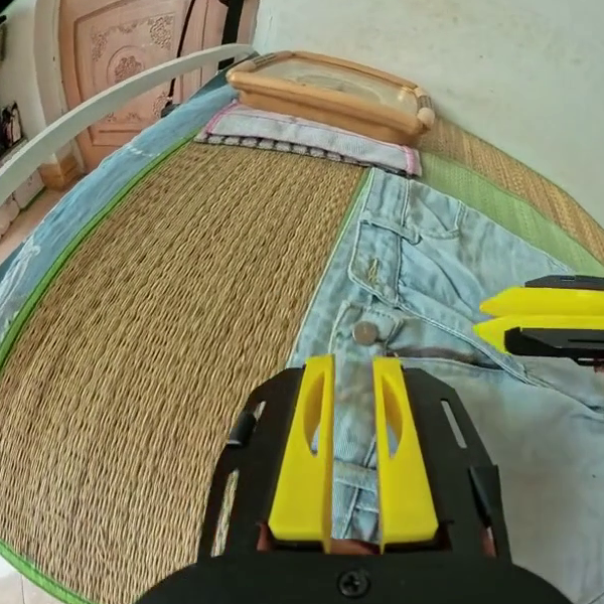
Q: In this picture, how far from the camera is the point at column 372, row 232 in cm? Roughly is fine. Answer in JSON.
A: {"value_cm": 39}
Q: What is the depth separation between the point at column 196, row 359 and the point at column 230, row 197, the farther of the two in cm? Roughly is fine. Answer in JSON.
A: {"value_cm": 15}
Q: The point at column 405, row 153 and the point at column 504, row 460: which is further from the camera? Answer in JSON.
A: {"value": "point at column 405, row 153"}
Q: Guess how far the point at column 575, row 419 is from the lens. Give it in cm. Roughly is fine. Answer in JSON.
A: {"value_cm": 26}
